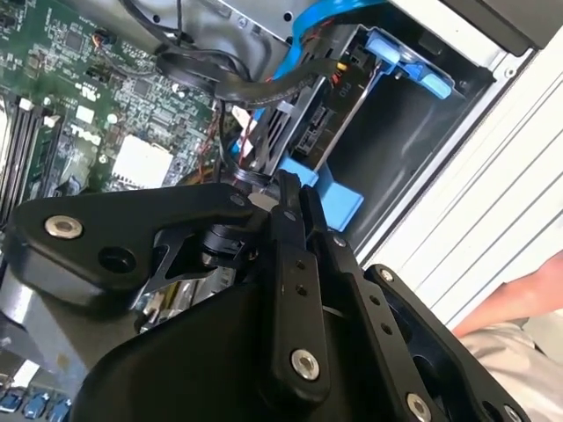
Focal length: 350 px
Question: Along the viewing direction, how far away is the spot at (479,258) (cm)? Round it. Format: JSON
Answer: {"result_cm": 42}

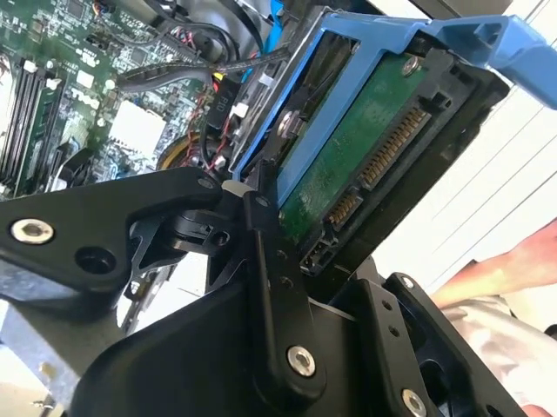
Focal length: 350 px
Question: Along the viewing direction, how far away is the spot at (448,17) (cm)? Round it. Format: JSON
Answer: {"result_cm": 17}

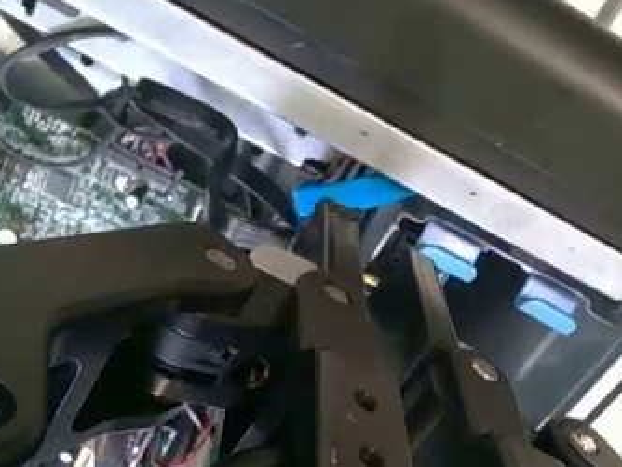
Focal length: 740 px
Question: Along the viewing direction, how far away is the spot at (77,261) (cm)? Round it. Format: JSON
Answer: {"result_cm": 10}

